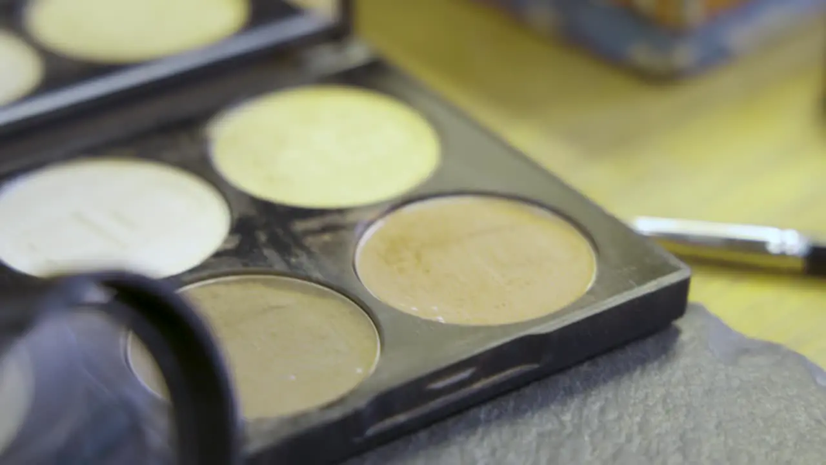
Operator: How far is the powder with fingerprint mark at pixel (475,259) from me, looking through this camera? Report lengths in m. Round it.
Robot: Approx. 0.21 meters
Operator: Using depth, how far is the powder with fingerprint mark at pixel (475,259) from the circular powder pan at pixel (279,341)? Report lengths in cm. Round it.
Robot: Approx. 3 centimeters
